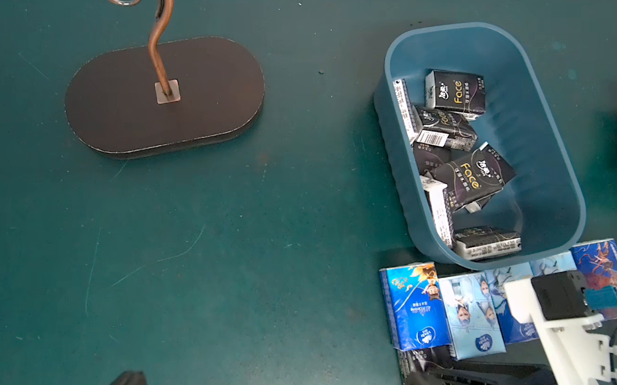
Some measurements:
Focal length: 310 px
**Question:** From the camera, how far is the spot at pixel column 48, row 108?
**Answer:** Somewhere near 0.328 m.

**Question:** As seen in the photo, which lies farther from the camera: the box at column 538, row 147 or the spot at pixel column 607, row 81?
**Answer:** The farther one is the spot at pixel column 607, row 81.

**Question:** Tell me the distance from the camera to the stand at column 167, row 95.
**Answer:** The stand at column 167, row 95 sits about 0.338 m away.

**Question:** Please tell me the depth of the spot at pixel column 353, row 309 as seen from the camera.
**Answer:** 0.328 m or so.

